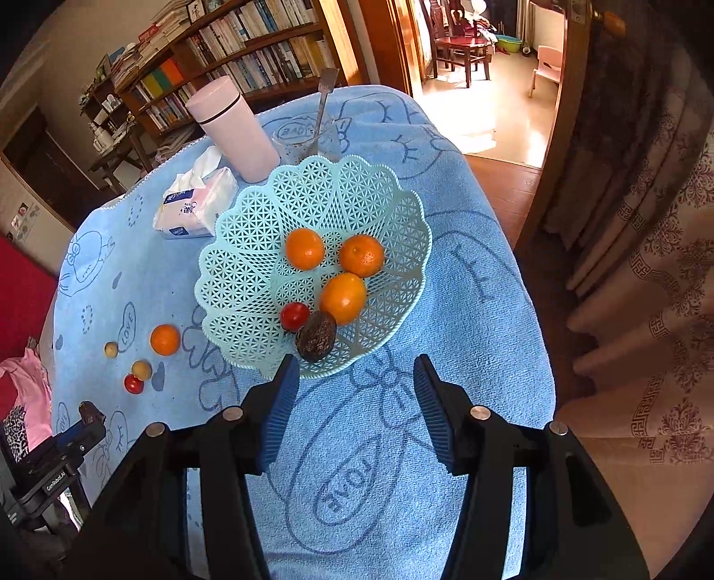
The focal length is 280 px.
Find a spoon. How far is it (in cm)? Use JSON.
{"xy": [321, 109], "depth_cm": 27.2}
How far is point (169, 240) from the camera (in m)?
0.36
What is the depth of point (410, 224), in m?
0.22
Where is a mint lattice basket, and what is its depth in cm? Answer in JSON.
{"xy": [250, 249], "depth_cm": 27.9}
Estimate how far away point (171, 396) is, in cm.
25.4
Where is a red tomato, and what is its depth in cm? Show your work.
Location: (294, 316)
Opposite edges: (282, 328), (304, 304)
Apparent span = √((304 − 282)² + (328 − 304)²) = 33 px
True span ≈ 2.8 cm
Distance = focal length × true span / apparent span = 280 × 2.8 / 33 = 23.8 cm
